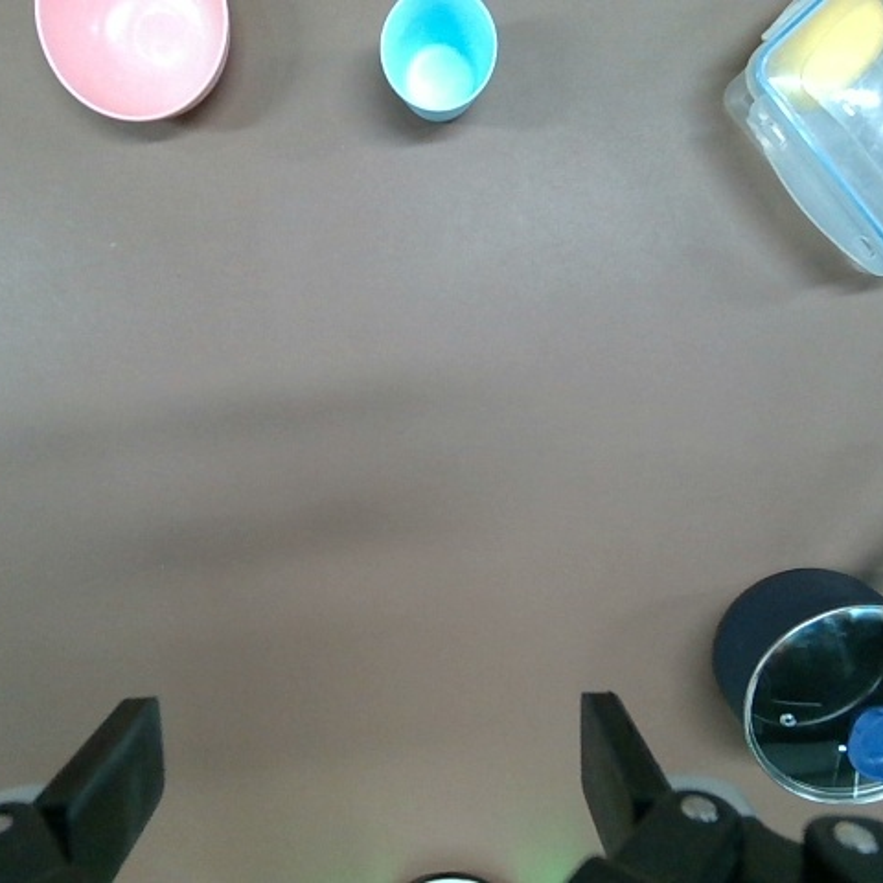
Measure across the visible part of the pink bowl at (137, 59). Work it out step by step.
True span ≈ 12.3 cm
Edges: (48, 60), (225, 60)
Span in the image = 225 − 48 = 177 px
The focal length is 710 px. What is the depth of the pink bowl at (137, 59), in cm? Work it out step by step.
Depth = focal length × true span / span in the image = 710 × 12.3 / 177 = 49.3 cm
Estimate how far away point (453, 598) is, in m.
0.63
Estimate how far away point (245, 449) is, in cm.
60.3
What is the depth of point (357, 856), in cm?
69.4
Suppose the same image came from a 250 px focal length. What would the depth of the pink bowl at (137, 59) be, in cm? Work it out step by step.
Depth = focal length × true span / span in the image = 250 × 12.3 / 177 = 17.4 cm
